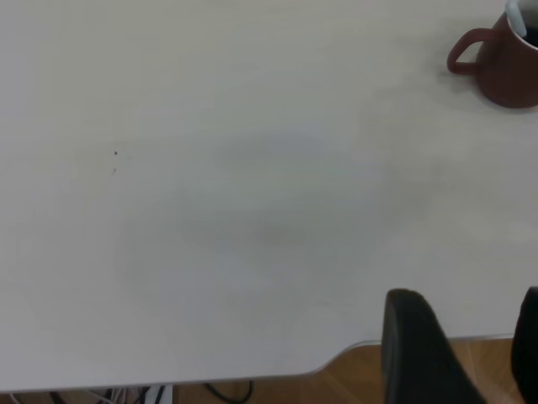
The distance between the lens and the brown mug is 52 centimeters.
